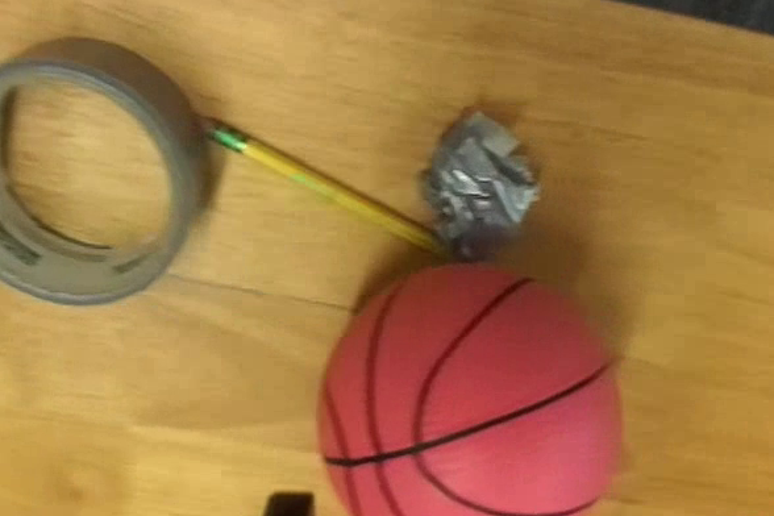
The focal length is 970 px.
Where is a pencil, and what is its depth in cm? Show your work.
Position in the image: (331, 184)
Edges: (212, 128), (442, 248)
Span in pixels = √((442 - 212)² + (248 - 128)²) = 259 px
Physical span ≈ 10.5 cm
Distance = focal length × physical span / span in pixels = 970 × 10.5 / 259 = 39.3 cm
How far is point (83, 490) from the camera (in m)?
0.463
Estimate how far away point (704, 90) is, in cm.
38.2
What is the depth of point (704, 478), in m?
0.471
